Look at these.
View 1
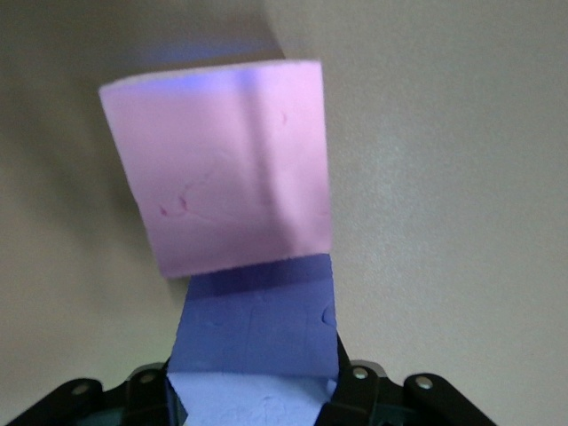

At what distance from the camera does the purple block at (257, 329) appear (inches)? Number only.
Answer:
4.8
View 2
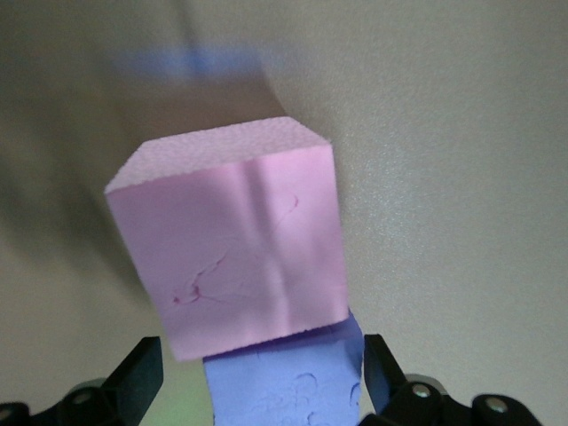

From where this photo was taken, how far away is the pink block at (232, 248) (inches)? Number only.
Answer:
4.0
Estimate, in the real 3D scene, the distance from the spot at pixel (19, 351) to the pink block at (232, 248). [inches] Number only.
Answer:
7.0
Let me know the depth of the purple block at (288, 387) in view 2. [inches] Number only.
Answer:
5.1
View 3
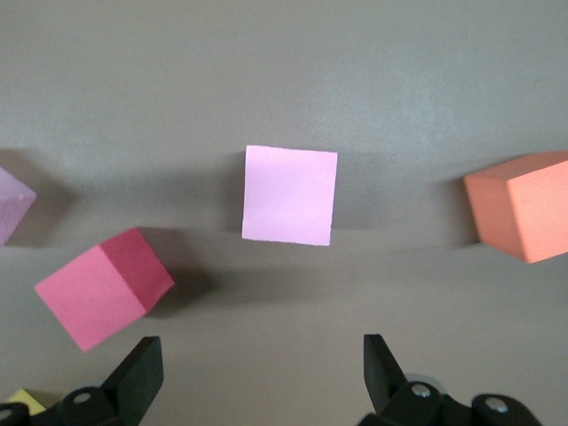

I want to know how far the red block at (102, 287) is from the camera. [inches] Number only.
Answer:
9.4
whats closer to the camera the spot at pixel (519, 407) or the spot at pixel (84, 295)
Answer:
spot at pixel (519, 407)
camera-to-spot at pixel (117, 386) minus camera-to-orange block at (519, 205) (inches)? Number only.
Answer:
-4.3
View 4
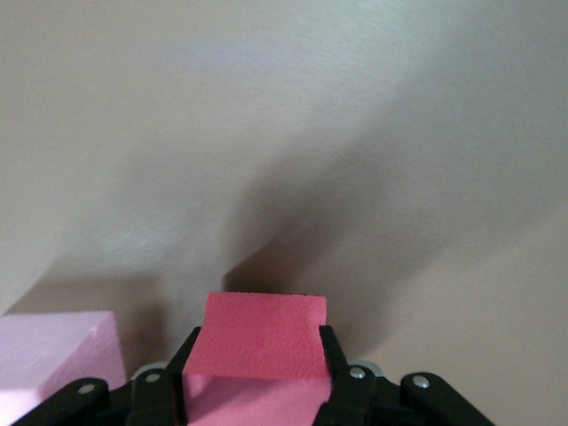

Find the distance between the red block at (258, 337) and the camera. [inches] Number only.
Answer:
5.5
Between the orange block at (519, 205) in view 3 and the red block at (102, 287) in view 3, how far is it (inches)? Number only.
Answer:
11.3
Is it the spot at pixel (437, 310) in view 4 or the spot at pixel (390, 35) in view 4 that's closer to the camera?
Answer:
spot at pixel (390, 35) in view 4
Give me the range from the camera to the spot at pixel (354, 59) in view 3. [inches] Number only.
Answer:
10.5
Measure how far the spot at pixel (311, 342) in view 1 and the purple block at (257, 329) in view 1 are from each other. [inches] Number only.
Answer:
0.8
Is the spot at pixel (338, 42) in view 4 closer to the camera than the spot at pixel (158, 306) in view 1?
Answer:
Yep.
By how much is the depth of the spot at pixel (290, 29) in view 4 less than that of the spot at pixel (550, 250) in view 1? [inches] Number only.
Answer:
1.7
